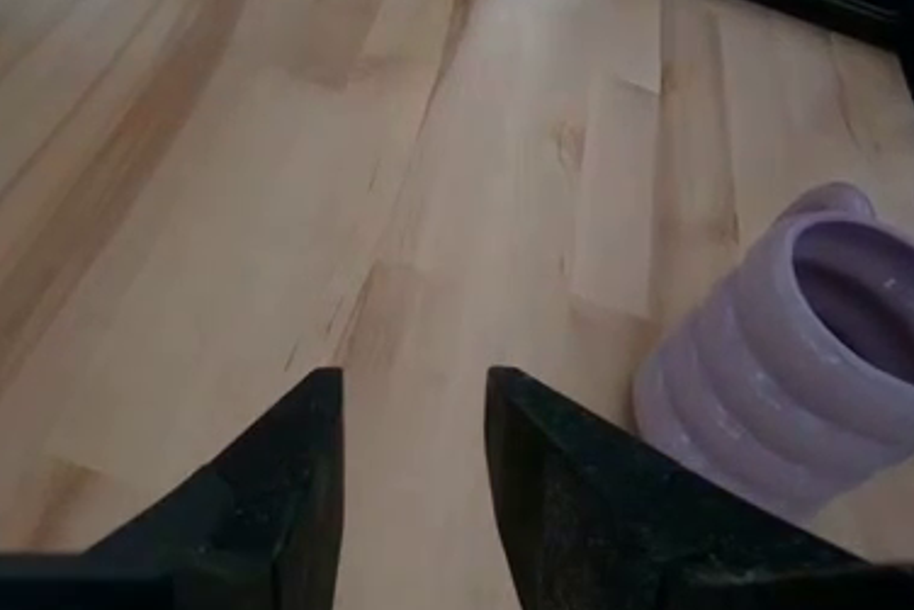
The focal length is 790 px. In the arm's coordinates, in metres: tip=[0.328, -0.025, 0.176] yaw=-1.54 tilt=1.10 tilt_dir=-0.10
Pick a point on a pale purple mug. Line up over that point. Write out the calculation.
Pale purple mug: at (822, 363)
Where the gripper would land: below the image
Error right in the image ≈ 0.161 m
Error up in the image ≈ 0.086 m
Image right, in the arm's axes = (cos(yaw), sin(yaw)) = (cos(-1.54), sin(-1.54)) = (0.031, -1.000)
Image up, in the arm's axes = (-sin(yaw), cos(yaw)) = (1.000, 0.031)
Move = error right × image right + error up × image up = 0.161 × (0.031, -1.000) + 0.086 × (1.000, 0.031) = (0.091, -0.158) m
New position = tip + move = (0.328, -0.025) + (0.091, -0.158) = (0.419, -0.183) m
Distance to move = √(0.091² + (-0.158)²) = 0.182 m
Lined up before the move (within 0.02 m)? 0.182 ≥ 0.02, so no
